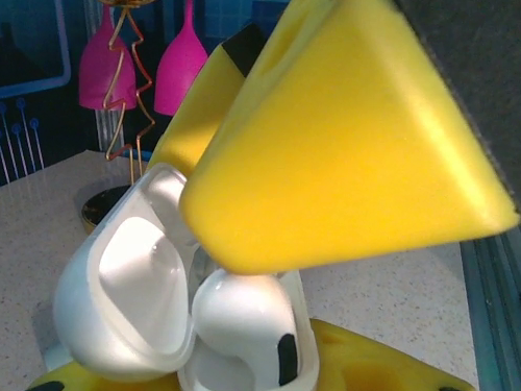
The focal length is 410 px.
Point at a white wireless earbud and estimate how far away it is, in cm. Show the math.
Location: (242, 313)
Endpoints: (200, 338), (292, 319)
Apparent size = √((292 - 200)² + (338 - 319)²) = 94 px
Real size ≈ 1.4 cm
Distance from the camera = focal length · real size / apparent size = 410 · 1.4 / 94 = 6.1 cm
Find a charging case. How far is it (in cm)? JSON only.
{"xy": [124, 293], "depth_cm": 5.4}
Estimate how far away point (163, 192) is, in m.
0.082
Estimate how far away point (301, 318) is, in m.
0.064
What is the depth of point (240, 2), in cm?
67.6
